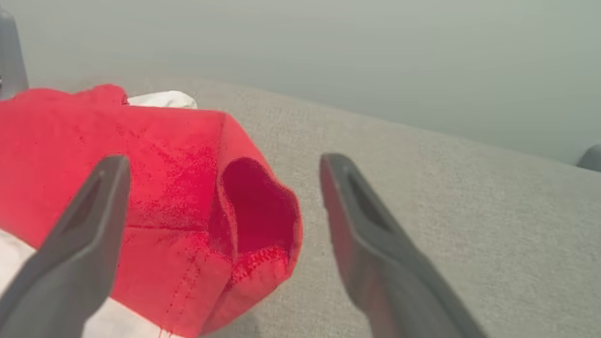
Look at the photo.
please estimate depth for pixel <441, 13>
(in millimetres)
That's 649 millimetres.

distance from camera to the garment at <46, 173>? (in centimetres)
Its depth is about 19.7 centimetres.

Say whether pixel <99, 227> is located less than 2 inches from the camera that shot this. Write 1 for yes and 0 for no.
0

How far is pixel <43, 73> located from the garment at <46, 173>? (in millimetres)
It's about 707 millimetres.

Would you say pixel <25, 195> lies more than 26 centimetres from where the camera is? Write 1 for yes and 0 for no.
0

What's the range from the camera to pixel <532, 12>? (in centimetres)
Its depth is about 63.7 centimetres.

